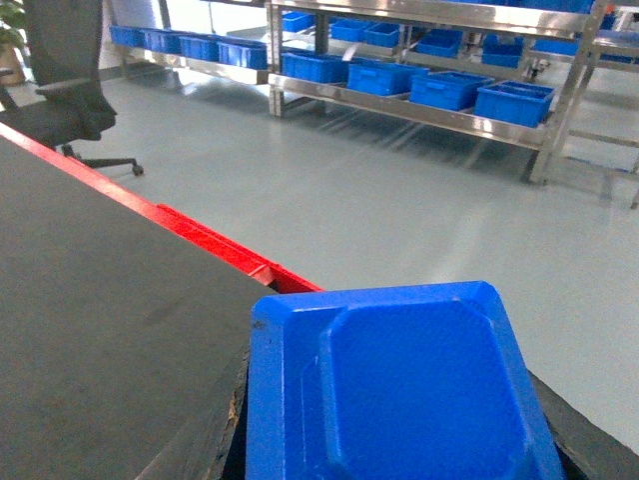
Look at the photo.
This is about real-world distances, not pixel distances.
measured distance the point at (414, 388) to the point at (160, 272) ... 45.4 centimeters
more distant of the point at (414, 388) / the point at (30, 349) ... the point at (30, 349)
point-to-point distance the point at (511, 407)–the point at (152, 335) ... 38.8 centimeters
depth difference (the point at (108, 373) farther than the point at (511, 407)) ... 29.2 centimeters
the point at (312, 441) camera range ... 5.9 centimeters
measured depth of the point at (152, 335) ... 39.1 centimeters
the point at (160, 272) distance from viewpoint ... 46.8 centimeters
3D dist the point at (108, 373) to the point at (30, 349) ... 8.5 centimeters
